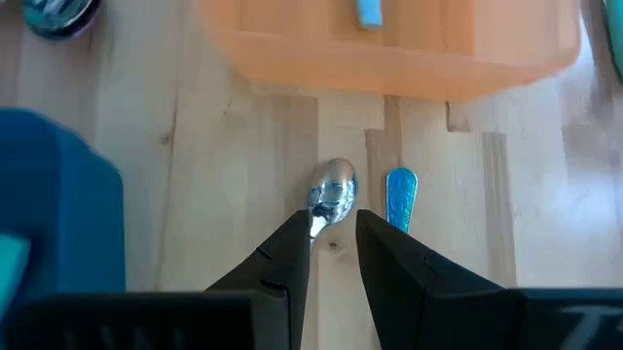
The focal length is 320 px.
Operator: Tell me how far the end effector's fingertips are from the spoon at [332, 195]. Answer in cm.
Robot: 8.5
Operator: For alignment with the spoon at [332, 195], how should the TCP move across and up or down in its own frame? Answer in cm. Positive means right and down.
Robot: [0.3, 2.5]
